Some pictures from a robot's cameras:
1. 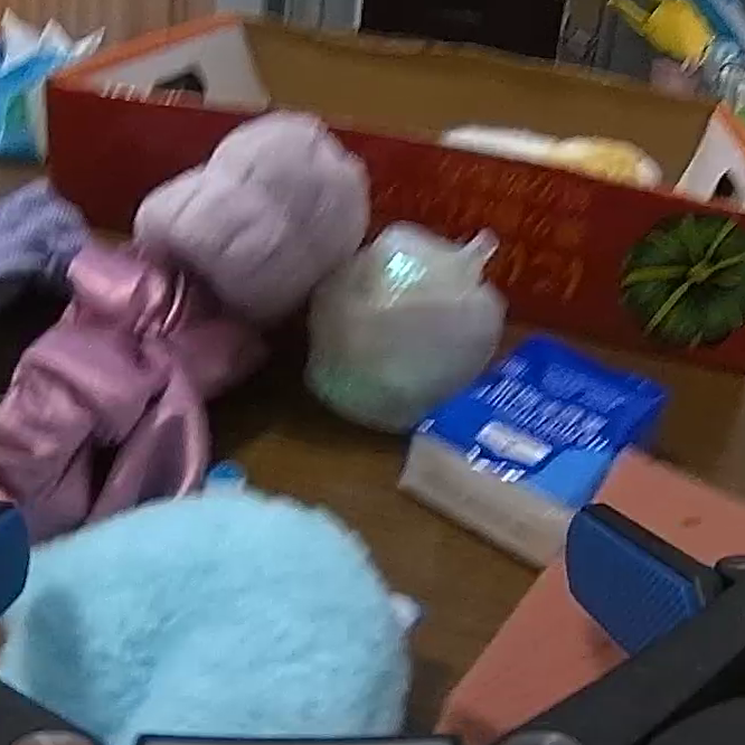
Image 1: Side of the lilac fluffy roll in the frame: left.
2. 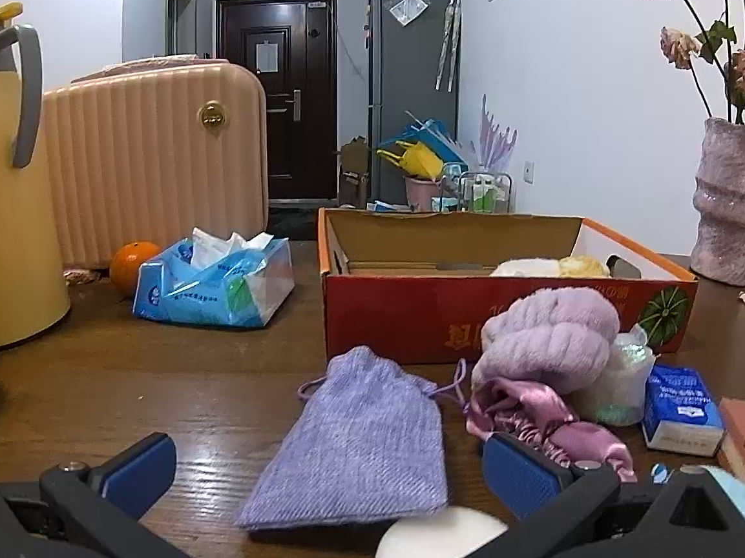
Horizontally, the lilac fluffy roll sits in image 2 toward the right.
